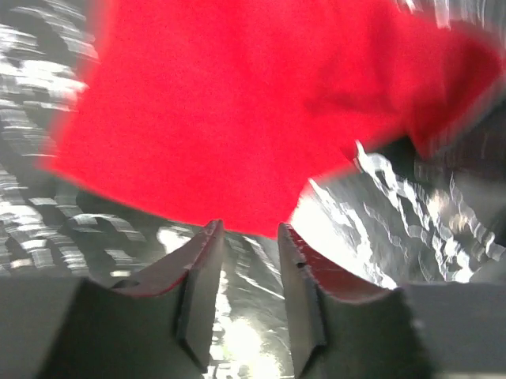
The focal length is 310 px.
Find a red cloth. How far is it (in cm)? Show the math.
Position in the image: (218, 103)
Endpoints: (69, 118), (458, 118)
Apparent span = 458 - 69 = 389 px
True span ~ 30.1 cm
Distance = focal length * true span / apparent span = 310 * 30.1 / 389 = 24.0 cm
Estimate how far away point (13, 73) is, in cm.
27.0
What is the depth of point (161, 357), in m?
0.066
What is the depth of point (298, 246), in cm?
11.1
